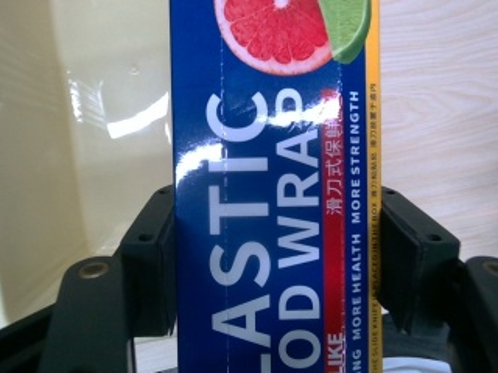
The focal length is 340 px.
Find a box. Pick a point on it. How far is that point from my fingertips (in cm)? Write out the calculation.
Where the fingertips would meet: at (268, 209), depth: about 11.4 cm
Box: at (274, 87), depth: about 8.1 cm
Forward = object depth - fingertip depth = 8.1 - 11.4 = -3.3 cm
Right of the fingertips: about -0.1 cm
Down from the fingertips: about -3.1 cm
Total distance = sqrt(forward^2 + right^2 + down^2) = sqrt((-3.3)^2 + (-0.1)^2 + (-3.1)^2) = 4.5 cm
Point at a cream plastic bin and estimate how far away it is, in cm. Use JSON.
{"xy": [61, 114], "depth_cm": 31.6}
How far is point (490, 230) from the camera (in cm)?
43.6
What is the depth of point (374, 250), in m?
0.083
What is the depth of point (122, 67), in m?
0.333
